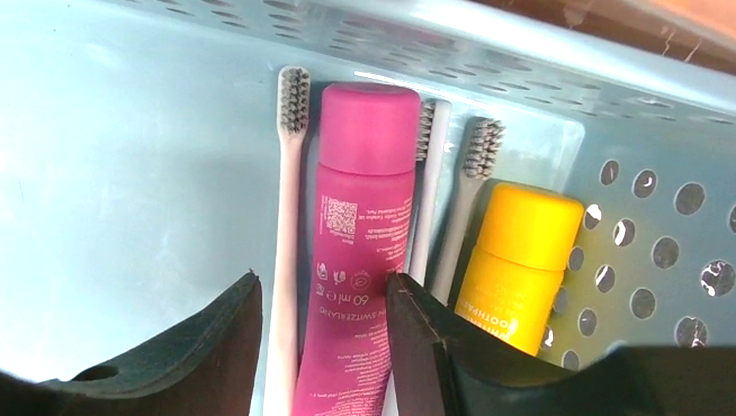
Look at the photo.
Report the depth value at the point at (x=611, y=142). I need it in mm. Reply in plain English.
The depth is 156 mm.
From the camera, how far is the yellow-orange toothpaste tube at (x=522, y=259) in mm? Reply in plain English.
Close to 153 mm.
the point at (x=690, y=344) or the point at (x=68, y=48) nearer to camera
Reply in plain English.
The point at (x=690, y=344) sits closer.
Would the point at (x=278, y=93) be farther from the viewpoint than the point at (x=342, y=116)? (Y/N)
Y
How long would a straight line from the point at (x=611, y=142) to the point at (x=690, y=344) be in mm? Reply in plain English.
I'd say 65 mm.
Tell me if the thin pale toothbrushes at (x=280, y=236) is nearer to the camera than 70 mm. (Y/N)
N
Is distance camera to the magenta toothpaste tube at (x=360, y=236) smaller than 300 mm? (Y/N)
Y
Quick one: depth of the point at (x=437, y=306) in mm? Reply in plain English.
Close to 111 mm.
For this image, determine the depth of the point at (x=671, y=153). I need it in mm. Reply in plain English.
About 133 mm from the camera.
